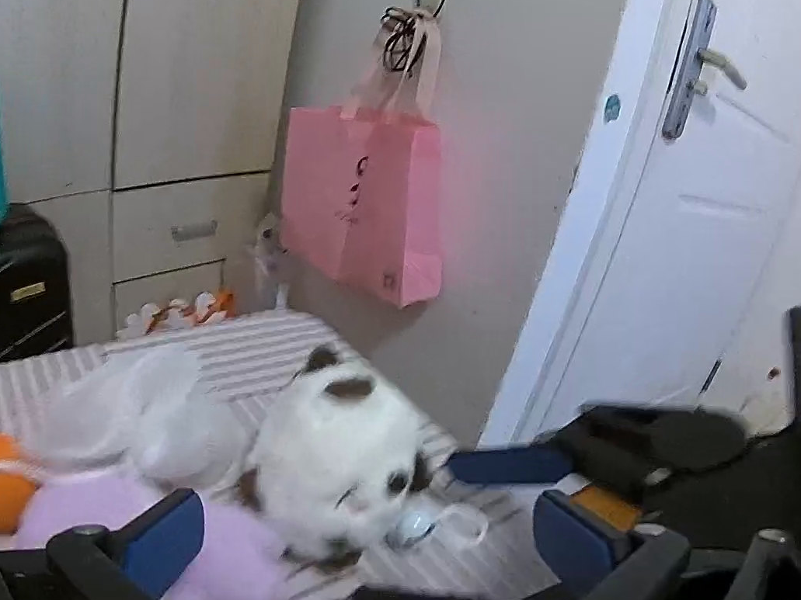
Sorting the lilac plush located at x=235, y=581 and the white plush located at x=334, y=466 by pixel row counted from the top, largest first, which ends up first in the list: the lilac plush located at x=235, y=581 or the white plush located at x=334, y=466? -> the lilac plush
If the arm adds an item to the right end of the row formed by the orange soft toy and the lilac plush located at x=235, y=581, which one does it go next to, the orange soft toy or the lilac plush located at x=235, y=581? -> the lilac plush
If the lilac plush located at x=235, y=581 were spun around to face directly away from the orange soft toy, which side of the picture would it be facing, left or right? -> right
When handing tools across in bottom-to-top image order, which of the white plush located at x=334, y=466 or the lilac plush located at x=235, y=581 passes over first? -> the lilac plush
